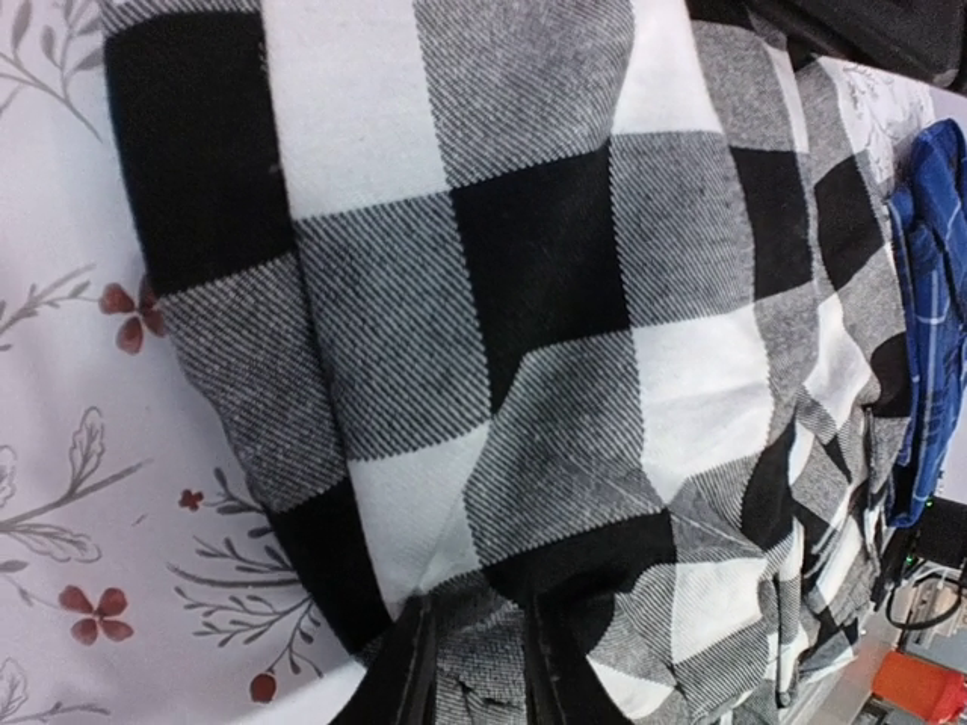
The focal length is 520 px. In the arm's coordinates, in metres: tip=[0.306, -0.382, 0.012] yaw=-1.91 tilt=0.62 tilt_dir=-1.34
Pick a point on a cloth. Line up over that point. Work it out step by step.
Cloth: pixel (525, 280)
Where the gripper would land: (480, 616)
Offset right in the image ~ 0.004 m
Offset up in the image ~ 0.065 m
Image right, in the arm's axes = (cos(yaw), sin(yaw)) = (cos(-1.91), sin(-1.91)) = (-0.333, -0.943)
Image up, in the arm's axes = (-sin(yaw), cos(yaw)) = (0.943, -0.333)
Move = offset right * image right + offset up * image up = 0.004 * (-0.333, -0.943) + 0.065 * (0.943, -0.333) = (0.060, -0.025) m
Goal = tip + move = (0.306, -0.382) + (0.060, -0.025) = (0.366, -0.407) m
Length of the move = sqrt(0.060**2 + (-0.025)**2) = 0.065 m
Lined up to begin with (within 0.02 m)? 0.065 >= 0.02, so no
